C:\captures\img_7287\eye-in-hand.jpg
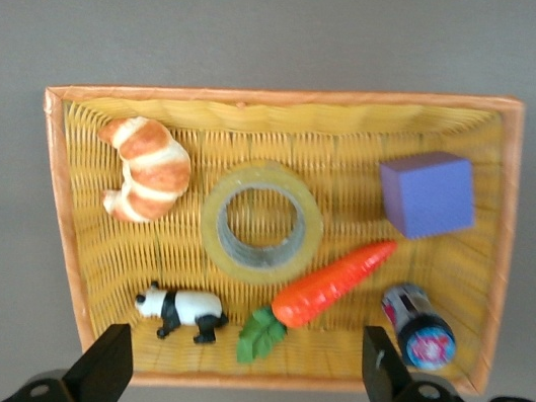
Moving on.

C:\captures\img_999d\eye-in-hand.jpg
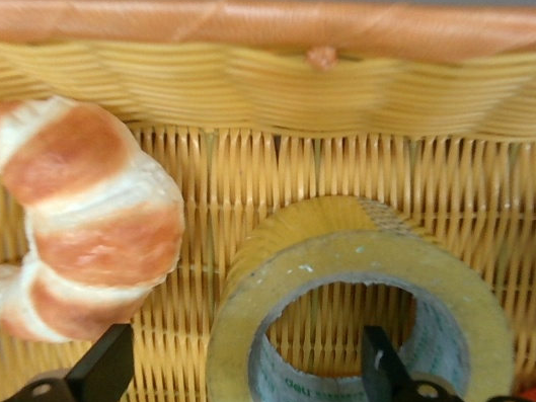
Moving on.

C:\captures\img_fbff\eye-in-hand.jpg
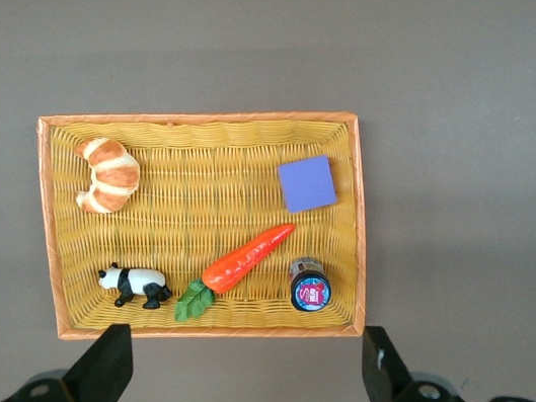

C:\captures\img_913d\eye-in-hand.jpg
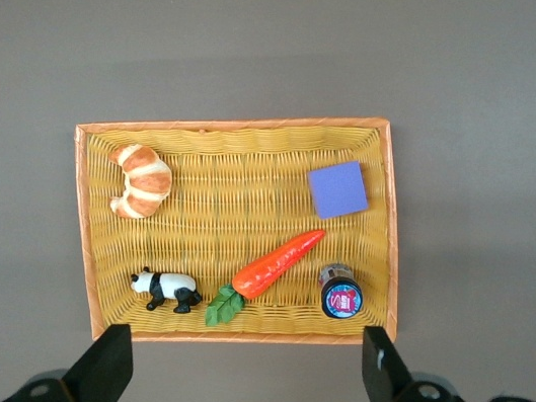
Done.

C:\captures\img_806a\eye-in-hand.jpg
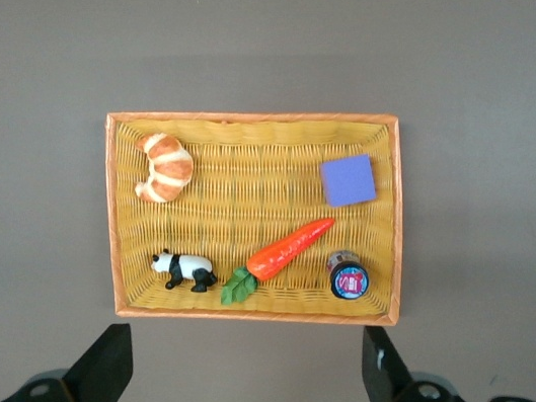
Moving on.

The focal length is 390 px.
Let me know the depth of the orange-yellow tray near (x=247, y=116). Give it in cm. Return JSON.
{"answer_cm": 52.3}

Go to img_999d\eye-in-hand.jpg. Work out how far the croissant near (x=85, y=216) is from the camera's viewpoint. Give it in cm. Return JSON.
{"answer_cm": 13.1}

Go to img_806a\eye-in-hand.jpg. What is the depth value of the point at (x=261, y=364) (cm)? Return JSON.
{"answer_cm": 61.2}

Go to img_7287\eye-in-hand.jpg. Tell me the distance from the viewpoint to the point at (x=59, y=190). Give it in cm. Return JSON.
{"answer_cm": 34.0}

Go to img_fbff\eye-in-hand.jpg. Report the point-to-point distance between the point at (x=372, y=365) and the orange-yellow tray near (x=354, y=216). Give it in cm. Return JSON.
{"answer_cm": 36.4}

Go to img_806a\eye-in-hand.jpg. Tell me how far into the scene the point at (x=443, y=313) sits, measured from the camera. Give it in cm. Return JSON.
{"answer_cm": 59.0}

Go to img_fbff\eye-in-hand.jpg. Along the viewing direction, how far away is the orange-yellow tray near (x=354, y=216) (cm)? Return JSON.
{"answer_cm": 49.0}

